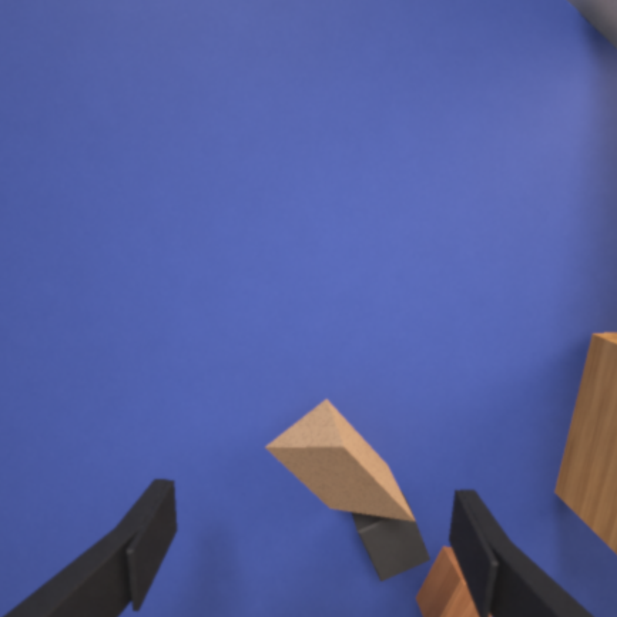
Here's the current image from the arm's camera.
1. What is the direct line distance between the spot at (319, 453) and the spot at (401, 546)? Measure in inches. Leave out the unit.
3
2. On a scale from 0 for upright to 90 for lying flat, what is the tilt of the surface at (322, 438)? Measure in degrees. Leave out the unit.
0
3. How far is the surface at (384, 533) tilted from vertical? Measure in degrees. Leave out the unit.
90
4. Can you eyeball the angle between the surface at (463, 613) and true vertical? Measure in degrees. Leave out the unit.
90
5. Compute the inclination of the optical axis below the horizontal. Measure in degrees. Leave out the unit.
72
